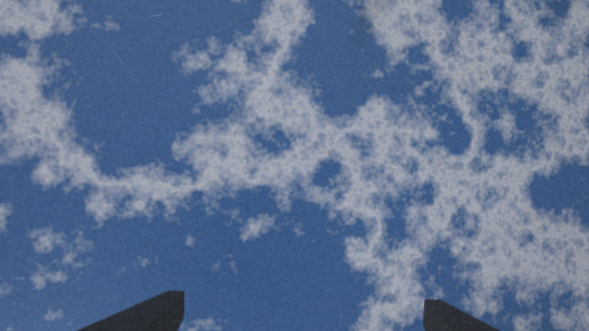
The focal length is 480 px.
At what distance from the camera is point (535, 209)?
0.25 m

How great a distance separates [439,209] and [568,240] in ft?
0.25

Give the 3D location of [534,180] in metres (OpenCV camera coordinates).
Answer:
(0.127, 0.008, 0.249)

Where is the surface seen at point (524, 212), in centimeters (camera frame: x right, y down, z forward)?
(12.1, 2.4, 24.8)

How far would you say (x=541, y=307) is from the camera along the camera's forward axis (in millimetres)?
250

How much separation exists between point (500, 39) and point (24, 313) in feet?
0.86

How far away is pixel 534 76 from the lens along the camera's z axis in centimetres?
24.8

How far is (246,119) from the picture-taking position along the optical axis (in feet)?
0.74

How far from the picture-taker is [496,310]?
0.25 m

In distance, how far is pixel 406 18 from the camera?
23.7 centimetres

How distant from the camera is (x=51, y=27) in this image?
213 millimetres

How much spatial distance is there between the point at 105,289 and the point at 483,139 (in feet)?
0.64

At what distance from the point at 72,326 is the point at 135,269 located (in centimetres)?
3.5

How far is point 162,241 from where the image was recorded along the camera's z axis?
221 millimetres

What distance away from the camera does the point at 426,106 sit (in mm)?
239

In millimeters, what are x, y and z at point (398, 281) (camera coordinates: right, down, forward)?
(52, 58, 238)
